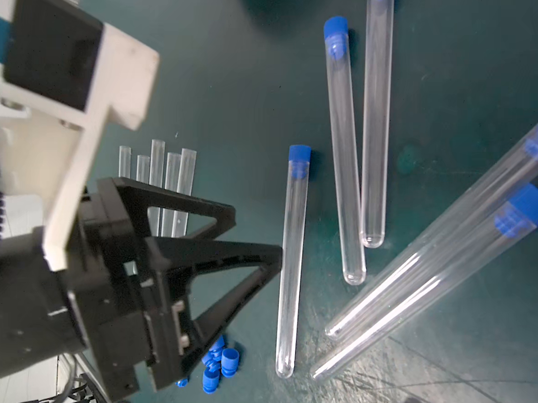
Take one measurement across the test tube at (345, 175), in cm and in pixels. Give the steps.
Actual span ≈ 16.8 cm
Edges: (334, 17), (354, 284)
Span in the image = √((354 - 334)² + (284 - 17)²) = 268 px
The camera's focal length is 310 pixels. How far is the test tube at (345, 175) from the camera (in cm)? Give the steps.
Depth = focal length × actual span / span in the image = 310 × 16.8 / 268 = 19.4 cm
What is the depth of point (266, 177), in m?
0.27
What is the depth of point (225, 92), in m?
0.31
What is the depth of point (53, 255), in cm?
11.4
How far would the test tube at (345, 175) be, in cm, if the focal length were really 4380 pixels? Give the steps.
Depth = focal length × actual span / span in the image = 4380 × 16.8 / 268 = 274.6 cm
